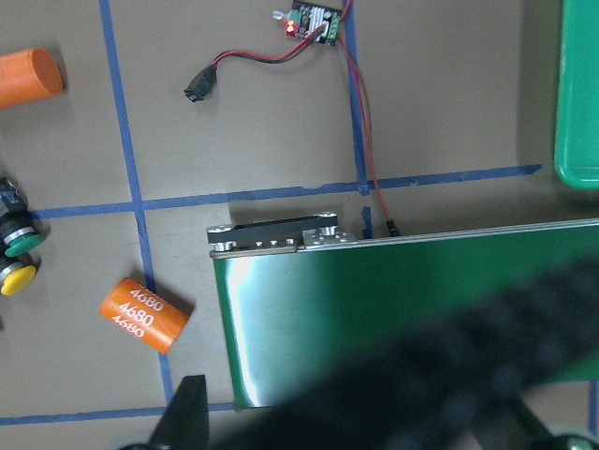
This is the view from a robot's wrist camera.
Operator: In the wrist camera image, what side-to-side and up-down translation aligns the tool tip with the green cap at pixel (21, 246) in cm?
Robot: left: 30.2 centimeters / up: 0.7 centimeters
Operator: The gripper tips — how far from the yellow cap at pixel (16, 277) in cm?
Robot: roughly 42.4 centimeters
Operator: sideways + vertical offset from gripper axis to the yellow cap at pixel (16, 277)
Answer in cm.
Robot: left: 31.0 centimeters / down: 2.6 centimeters
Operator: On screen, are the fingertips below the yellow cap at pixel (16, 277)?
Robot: yes
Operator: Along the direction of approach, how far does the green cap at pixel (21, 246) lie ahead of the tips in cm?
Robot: roughly 28.7 centimeters
